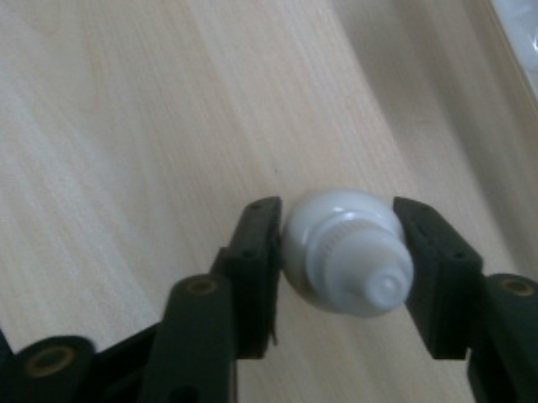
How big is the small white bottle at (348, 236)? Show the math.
Actual span ≈ 2.9 cm
Edges: (348, 190), (348, 313)
Apparent span = 313 - 190 = 123 px
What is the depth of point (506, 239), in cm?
14.2
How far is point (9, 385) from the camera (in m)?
0.05
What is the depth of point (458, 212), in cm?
14.1
